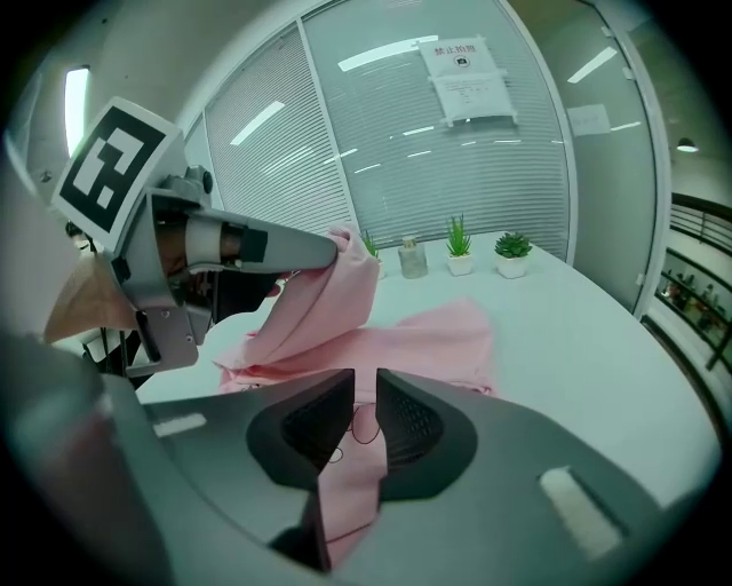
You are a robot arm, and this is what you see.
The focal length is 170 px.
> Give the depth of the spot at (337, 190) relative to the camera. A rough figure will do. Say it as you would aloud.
Thirty-two inches
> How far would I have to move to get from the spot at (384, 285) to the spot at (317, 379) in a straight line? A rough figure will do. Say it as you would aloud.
Fourteen inches
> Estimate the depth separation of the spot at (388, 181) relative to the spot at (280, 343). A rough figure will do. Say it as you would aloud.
Twenty-three inches
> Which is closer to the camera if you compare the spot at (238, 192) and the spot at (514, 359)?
The spot at (514, 359)
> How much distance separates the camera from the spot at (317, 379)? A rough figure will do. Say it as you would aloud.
Three inches
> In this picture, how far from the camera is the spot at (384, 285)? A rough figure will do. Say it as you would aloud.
Seventeen inches
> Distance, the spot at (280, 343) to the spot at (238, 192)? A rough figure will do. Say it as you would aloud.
Fifty-six inches
